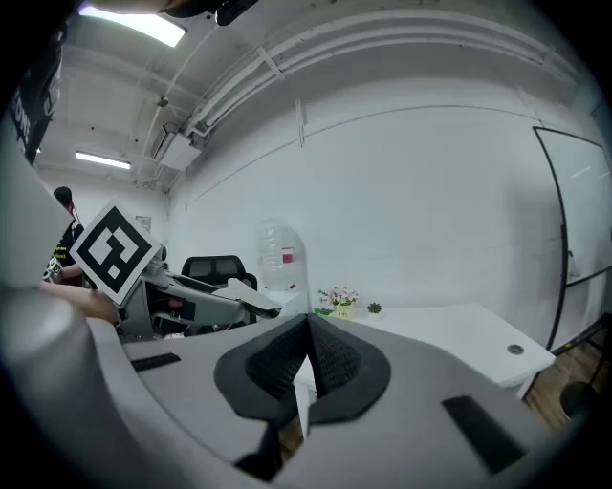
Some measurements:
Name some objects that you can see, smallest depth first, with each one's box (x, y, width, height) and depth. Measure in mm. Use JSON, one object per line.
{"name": "small green potted plant", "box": [367, 303, 15, 17], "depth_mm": 634}
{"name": "black office chair", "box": [181, 255, 76, 73], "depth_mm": 751}
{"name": "clear plastic water jug", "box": [257, 218, 44, 73], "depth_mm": 927}

